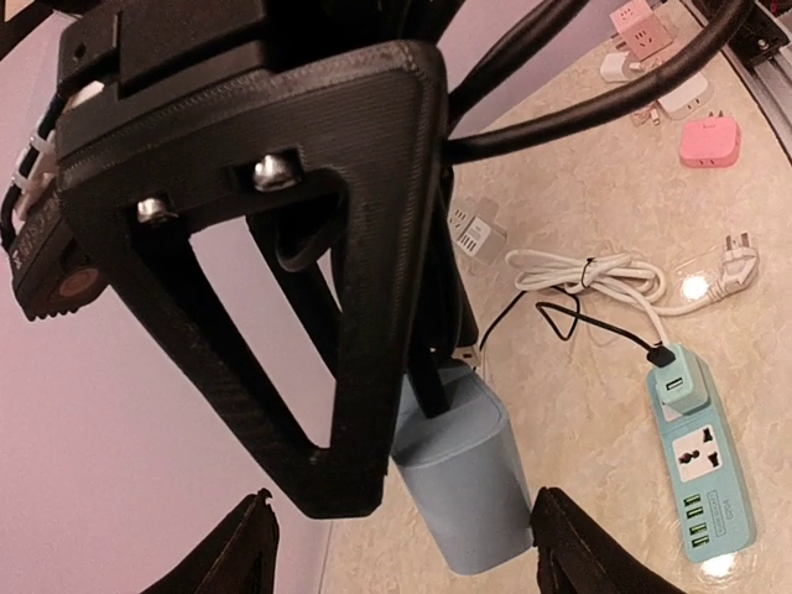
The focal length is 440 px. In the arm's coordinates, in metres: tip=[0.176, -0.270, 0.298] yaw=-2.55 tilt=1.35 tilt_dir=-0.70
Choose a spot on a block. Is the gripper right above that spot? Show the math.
Block: pixel (477, 494)
Going straight down, the gripper lands at: (402, 514)
Offset right in the picture ≈ 0.017 m
Offset up in the picture ≈ 0.002 m
Picture right, in the arm's axes = (cos(yaw), sin(yaw)) = (cos(-2.55), sin(-2.55)) = (-0.830, -0.558)
Picture up, in the arm's axes = (-sin(yaw), cos(yaw)) = (0.558, -0.830)
Move = offset right × picture right + offset up × picture up = 0.017 × (-0.830, -0.558) + 0.002 × (0.558, -0.830) = (-0.013, -0.011) m
Target = tip + move = (0.176, -0.270) + (-0.013, -0.011) = (0.163, -0.281) m
Distance to move = √((-0.013)² + (-0.011)²) = 0.017 m
Lined up (within 0.02 m)? 0.017 < 0.02, so yes
